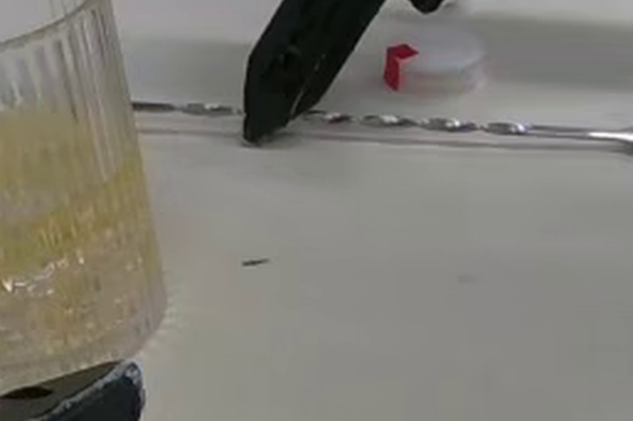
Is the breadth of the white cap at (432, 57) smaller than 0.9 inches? No
